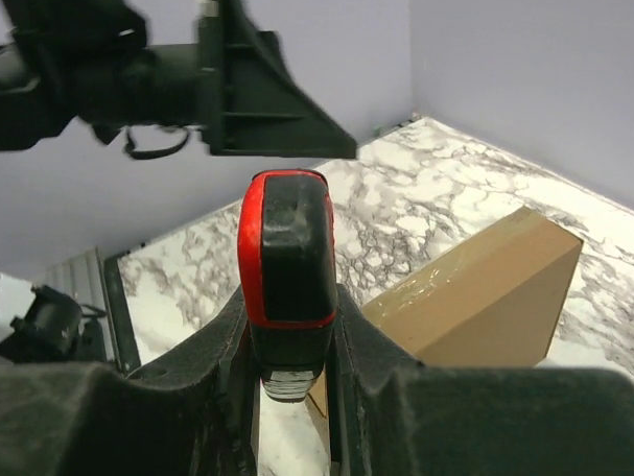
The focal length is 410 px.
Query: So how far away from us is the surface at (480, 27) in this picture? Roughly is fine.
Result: 70 cm
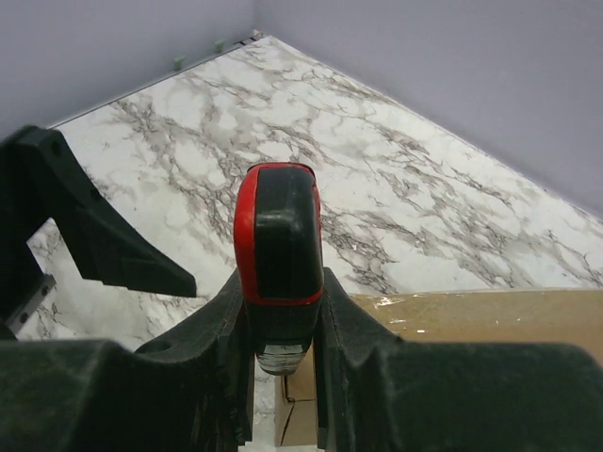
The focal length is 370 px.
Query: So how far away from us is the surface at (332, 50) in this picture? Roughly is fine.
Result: 72 cm
